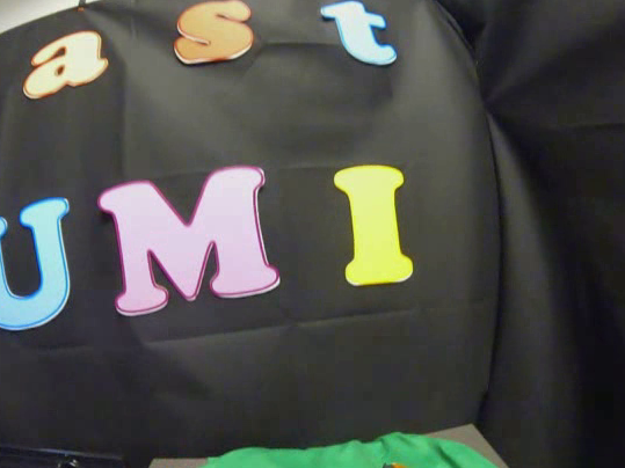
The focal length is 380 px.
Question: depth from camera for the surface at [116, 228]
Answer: 29.5 inches

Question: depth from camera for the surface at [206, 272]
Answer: 30.8 inches

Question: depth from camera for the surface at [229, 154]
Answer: 32.2 inches

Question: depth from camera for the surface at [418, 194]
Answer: 34.2 inches

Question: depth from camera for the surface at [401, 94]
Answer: 34.8 inches

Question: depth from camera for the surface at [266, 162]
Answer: 32.7 inches

